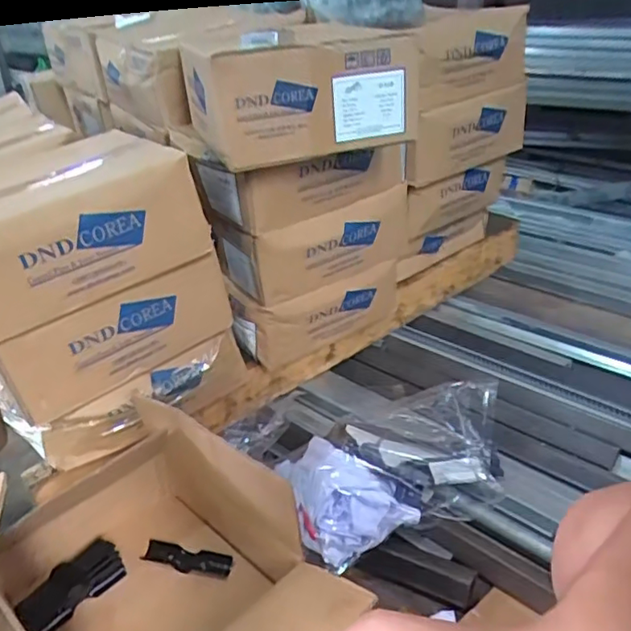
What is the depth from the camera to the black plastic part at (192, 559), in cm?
82.3
